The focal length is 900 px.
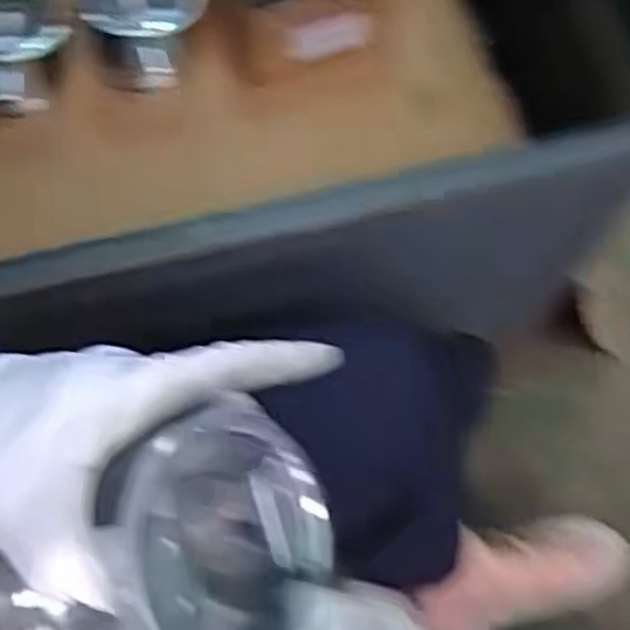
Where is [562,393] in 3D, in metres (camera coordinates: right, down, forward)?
(0.329, 0.104, 1.208)

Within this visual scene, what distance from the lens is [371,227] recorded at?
1.818 feet

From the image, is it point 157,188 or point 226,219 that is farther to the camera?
point 157,188

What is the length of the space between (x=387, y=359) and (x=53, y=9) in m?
0.446

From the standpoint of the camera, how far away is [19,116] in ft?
2.680

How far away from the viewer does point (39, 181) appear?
0.848m

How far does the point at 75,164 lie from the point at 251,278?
35.7 cm

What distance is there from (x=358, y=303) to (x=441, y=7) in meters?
0.406

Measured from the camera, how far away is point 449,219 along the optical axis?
560mm

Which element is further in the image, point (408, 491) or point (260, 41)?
point (260, 41)

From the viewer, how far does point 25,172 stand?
2.768ft

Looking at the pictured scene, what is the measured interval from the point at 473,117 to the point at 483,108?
0.013 meters

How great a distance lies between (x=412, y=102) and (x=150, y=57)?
25.0 centimetres

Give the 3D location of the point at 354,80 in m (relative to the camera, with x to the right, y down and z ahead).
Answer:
(0.037, -0.221, 0.838)

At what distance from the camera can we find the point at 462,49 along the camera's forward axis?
0.874 meters

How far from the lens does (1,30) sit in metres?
0.754

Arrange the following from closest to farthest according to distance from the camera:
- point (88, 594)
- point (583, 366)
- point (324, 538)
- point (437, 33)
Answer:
point (88, 594)
point (324, 538)
point (437, 33)
point (583, 366)

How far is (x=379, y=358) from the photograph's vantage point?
1.704 feet

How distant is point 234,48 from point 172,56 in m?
0.060

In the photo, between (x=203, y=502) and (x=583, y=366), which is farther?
(x=583, y=366)

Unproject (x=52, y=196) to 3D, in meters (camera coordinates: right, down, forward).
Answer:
(-0.253, -0.113, 0.854)

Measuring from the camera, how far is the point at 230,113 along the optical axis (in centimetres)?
84.2

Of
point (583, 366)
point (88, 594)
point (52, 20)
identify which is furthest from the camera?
point (583, 366)
